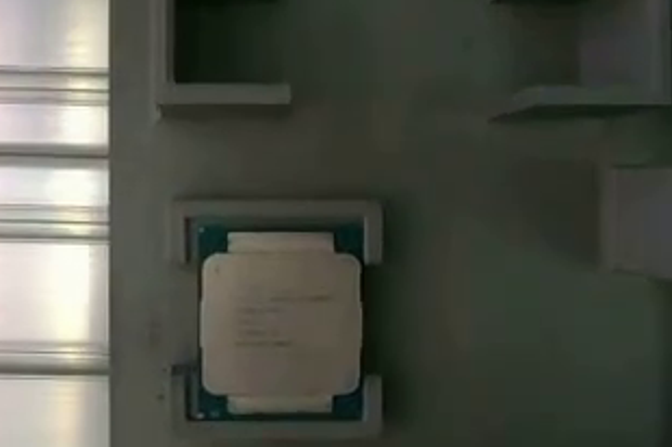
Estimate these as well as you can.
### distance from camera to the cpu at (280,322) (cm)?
Depth: 23.0 cm.

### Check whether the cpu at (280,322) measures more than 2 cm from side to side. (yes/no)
Yes.

